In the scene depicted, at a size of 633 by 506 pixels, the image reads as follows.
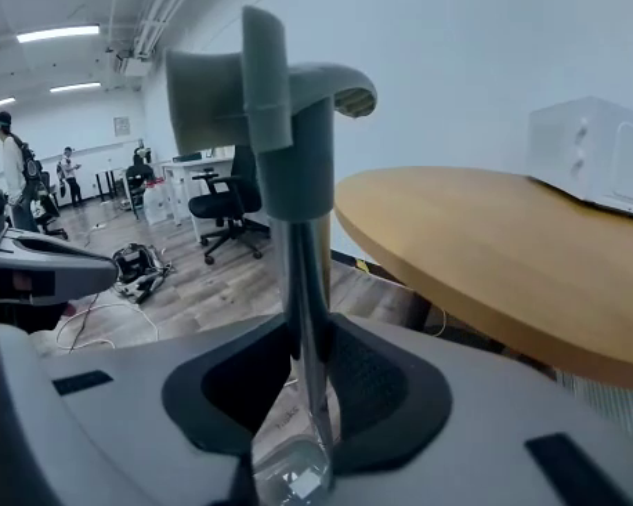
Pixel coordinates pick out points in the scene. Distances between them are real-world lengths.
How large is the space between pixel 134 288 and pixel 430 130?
1956mm

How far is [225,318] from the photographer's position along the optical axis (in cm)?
107.5

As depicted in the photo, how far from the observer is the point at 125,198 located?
3.210 meters

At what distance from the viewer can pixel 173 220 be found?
7.977ft

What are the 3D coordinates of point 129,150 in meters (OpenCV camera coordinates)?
(-4.554, -2.292, 3.624)

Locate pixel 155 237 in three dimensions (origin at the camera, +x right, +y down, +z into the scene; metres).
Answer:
(-1.786, -0.121, 1.990)

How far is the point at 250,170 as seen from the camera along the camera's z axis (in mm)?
1472

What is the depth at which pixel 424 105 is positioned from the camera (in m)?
0.717

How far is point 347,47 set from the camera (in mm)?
776

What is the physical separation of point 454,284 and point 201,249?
1.965 meters

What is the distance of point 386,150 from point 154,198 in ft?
9.455

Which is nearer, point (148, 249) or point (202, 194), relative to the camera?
point (148, 249)

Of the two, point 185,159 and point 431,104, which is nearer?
point 431,104

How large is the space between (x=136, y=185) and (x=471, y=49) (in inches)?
178.89

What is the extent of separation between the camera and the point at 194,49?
1.581 m

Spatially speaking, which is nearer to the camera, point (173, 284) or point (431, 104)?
point (431, 104)

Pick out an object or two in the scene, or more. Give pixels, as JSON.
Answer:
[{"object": "pole", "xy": [307, 281]}, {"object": "curved grip", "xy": [275, 97]}]

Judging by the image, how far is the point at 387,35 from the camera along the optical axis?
25.07 inches
